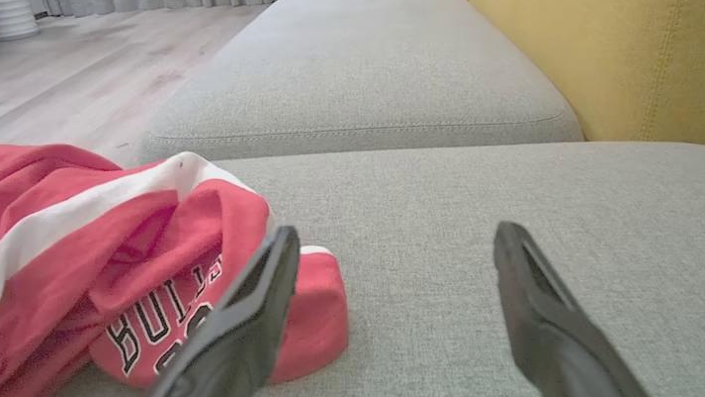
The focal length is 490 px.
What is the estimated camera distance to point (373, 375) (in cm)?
20.1

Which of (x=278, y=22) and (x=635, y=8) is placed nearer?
(x=635, y=8)

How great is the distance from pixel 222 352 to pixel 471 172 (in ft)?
1.00

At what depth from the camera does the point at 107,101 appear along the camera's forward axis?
5.904 feet

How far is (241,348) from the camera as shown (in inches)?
3.07

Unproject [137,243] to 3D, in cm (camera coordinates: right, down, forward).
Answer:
(-9.0, 1.9, 21.3)

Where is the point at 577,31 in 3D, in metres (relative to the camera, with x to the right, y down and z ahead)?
(0.303, -0.225, 0.633)

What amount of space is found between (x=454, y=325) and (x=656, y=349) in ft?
0.29

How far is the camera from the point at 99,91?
1.91m

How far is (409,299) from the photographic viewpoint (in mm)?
237

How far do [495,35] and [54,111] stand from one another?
1554 millimetres

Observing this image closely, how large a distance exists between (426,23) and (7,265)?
0.81m

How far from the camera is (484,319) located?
0.728ft

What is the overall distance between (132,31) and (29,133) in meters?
1.54

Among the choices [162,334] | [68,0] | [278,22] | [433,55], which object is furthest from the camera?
[68,0]

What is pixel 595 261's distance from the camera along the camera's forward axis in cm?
25.3

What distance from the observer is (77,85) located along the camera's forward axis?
200.4 centimetres

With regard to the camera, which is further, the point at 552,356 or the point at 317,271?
the point at 317,271

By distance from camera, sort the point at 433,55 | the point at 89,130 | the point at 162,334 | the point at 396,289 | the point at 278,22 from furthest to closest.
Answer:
the point at 89,130 > the point at 278,22 > the point at 433,55 > the point at 396,289 > the point at 162,334

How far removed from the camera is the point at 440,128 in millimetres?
555

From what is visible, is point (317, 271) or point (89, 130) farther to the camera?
point (89, 130)

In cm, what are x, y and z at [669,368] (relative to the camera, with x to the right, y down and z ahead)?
(13.3, 7.1, 19.2)

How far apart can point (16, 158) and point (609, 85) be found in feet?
1.88
